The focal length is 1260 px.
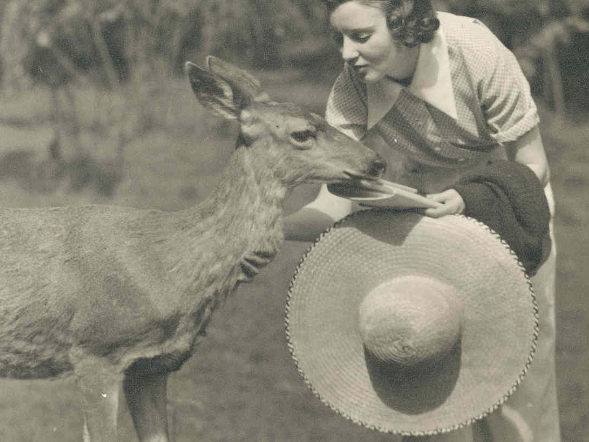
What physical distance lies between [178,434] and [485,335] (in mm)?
2568

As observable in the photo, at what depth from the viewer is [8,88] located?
7836mm

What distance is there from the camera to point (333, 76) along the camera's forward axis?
23.4 feet

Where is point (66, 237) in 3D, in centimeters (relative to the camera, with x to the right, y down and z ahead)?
(-84, 6, 460)

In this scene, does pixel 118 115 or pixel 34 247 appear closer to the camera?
pixel 34 247

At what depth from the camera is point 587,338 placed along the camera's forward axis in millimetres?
7783

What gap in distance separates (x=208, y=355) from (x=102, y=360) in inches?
106

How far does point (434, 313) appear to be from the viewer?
4.39 metres

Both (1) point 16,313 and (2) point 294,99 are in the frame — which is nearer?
(1) point 16,313

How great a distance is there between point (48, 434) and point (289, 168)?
285 centimetres

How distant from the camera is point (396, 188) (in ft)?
14.7

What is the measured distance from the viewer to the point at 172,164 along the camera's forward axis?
7.66 metres

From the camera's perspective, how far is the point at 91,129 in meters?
7.78

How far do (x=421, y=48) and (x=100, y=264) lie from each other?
1.44m

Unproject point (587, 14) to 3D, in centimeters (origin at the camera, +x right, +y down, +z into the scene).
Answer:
(195, -137, 839)

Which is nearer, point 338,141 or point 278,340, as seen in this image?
point 338,141

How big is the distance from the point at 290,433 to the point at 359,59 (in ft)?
9.39

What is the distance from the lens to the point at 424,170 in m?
5.05

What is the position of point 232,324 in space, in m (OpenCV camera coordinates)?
(-0.36, 0.60, 7.32)

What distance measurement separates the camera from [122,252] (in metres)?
4.52

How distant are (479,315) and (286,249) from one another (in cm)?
309
